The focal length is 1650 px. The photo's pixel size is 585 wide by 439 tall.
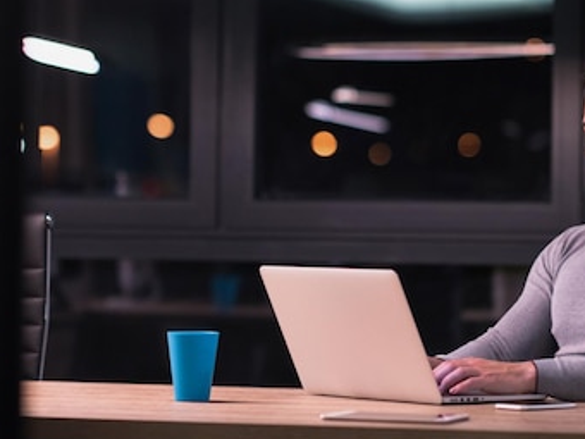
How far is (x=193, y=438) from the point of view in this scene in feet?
7.66

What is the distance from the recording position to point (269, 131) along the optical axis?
17.3 feet

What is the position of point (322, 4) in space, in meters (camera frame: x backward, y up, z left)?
(-5.50, 0.72, -0.10)

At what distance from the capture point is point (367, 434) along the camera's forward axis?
2241 millimetres

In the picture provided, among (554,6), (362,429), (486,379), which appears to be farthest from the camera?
(554,6)

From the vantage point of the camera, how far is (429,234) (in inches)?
194

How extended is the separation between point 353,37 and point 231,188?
958mm

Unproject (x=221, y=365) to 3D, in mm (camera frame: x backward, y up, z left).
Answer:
(-5544, -490, 239)

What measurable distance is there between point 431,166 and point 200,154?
0.82 metres

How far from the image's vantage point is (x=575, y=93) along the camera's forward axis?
4.80 metres

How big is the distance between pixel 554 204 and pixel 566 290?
5.43 feet

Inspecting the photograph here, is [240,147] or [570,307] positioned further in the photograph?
[240,147]

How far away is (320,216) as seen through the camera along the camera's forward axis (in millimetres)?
5011

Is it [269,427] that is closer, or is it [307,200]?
[269,427]

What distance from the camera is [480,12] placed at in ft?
17.8

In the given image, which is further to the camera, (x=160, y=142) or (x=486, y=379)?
(x=160, y=142)

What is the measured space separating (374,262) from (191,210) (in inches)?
23.0

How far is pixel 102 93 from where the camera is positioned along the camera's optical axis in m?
6.00

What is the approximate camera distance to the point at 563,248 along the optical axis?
3.32m

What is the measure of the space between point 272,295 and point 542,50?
2.59 m

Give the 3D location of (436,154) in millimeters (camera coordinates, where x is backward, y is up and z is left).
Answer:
(-5462, 217, -477)

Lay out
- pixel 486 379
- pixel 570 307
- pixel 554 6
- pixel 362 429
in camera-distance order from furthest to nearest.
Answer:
1. pixel 554 6
2. pixel 570 307
3. pixel 486 379
4. pixel 362 429

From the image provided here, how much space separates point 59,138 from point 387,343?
11.6 ft
